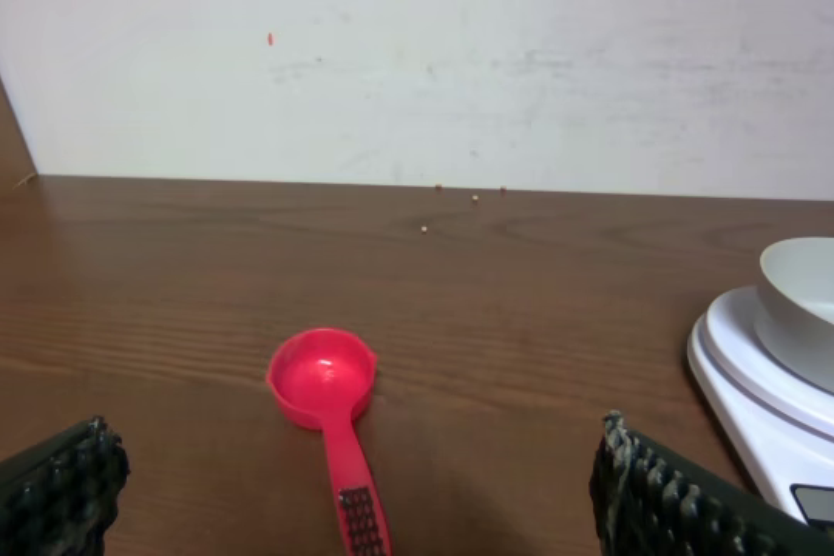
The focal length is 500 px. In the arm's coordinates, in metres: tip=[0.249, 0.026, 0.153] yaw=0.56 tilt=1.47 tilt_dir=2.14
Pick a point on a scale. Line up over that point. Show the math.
Scale: pixel (785, 419)
Going straight down, the gripper lands: below the image
Offset right in the image ≈ 0.229 m
Offset up in the image ≈ 0.128 m
Image right, in the arm's axes = (cos(yaw), sin(yaw)) = (cos(0.56), sin(0.56)) = (0.847, 0.531)
Image up, in the arm's axes = (-sin(yaw), cos(yaw)) = (-0.531, 0.847)
Move = offset right × image right + offset up × image up = 0.229 × (0.847, 0.531) + 0.128 × (-0.531, 0.847) = (0.126, 0.230) m
Target = tip + move = (0.249, 0.026) + (0.126, 0.230) = (0.375, 0.256) m
Distance to move = √(0.126² + 0.230²) = 0.262 m
Lined up to begin with (within 0.02 m)? 0.262 ≥ 0.02, so no
